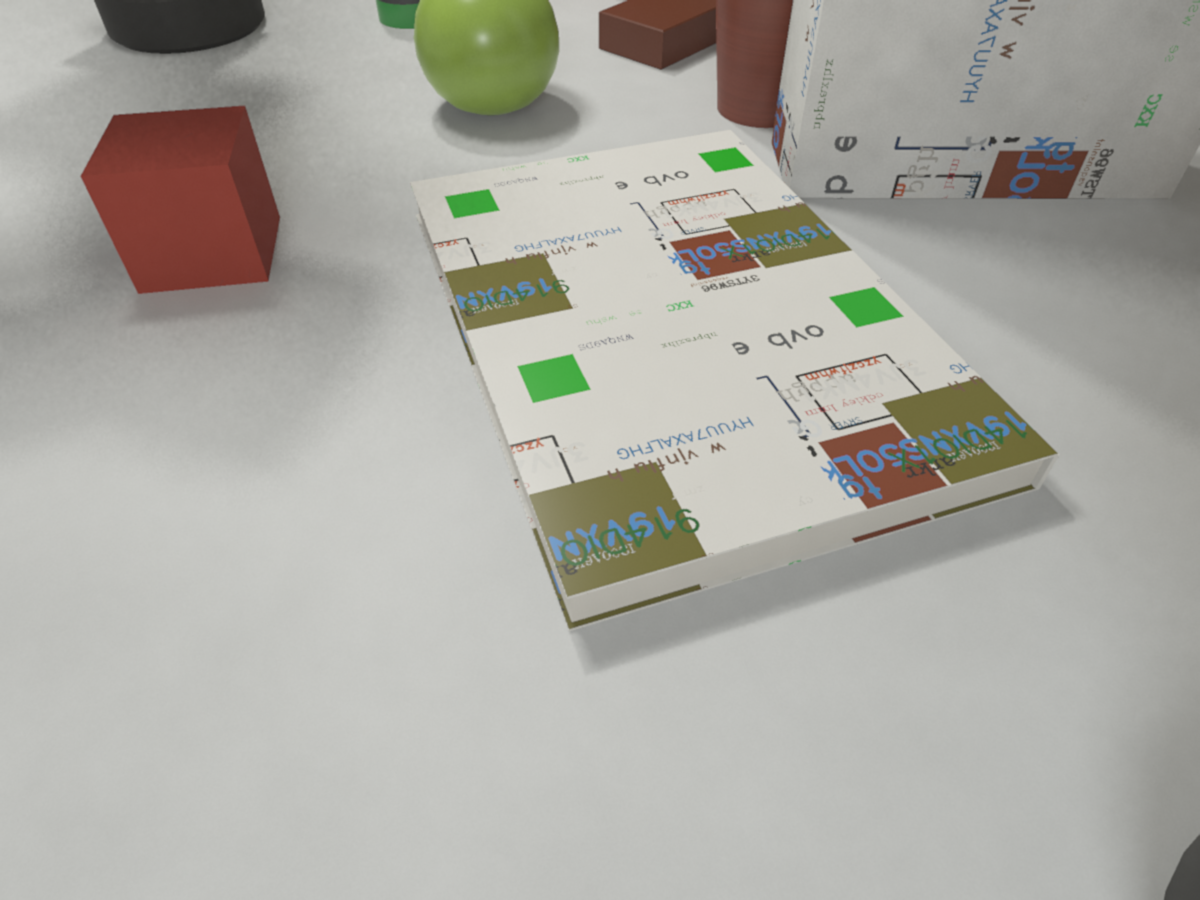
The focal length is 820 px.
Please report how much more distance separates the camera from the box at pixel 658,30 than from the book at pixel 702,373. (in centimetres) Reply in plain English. Relative to the camera, the box at pixel 658,30 is deeper than the book at pixel 702,373 by 20.6 cm.
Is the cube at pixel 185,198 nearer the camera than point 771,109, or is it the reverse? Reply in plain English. Looking at the cube at pixel 185,198 and point 771,109, the camera sits closer to the cube at pixel 185,198.
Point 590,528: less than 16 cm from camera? No
